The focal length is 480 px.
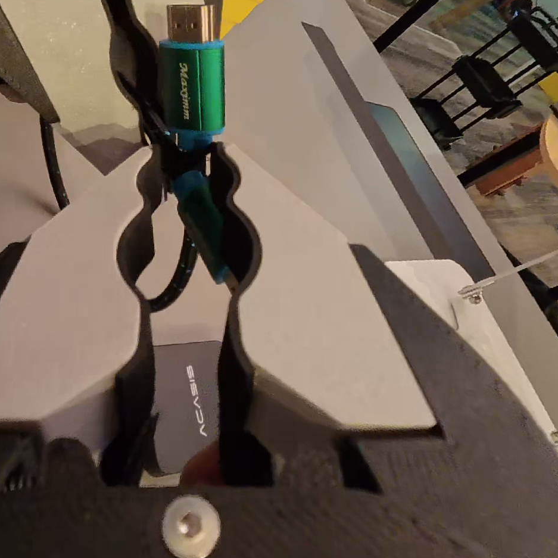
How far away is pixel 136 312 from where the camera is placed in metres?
0.078

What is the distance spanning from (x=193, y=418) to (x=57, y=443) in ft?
0.671

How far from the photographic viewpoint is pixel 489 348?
0.514 metres

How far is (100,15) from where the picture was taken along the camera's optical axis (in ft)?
0.394

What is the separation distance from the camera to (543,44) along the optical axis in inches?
82.45

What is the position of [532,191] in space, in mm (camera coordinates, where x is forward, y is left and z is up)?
(3456, -1594, 626)

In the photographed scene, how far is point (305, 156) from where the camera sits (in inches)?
18.42

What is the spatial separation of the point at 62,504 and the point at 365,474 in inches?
1.43

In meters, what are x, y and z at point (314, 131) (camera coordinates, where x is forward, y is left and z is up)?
(0.500, -0.033, 0.159)

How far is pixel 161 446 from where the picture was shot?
240 millimetres

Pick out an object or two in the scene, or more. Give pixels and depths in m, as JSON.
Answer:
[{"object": "grey switch", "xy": [186, 393], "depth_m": 0.261}]

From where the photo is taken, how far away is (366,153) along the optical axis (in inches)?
21.89

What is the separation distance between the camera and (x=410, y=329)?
85mm
